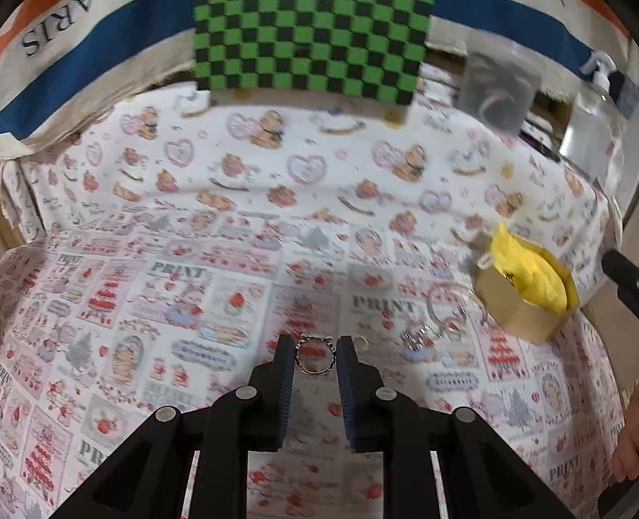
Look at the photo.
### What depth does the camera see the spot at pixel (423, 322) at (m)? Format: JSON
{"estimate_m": 0.198}

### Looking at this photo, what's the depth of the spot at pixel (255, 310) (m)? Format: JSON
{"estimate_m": 0.189}

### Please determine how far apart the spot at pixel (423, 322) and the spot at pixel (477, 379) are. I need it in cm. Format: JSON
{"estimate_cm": 6.5}

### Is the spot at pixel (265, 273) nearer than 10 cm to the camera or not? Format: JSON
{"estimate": false}

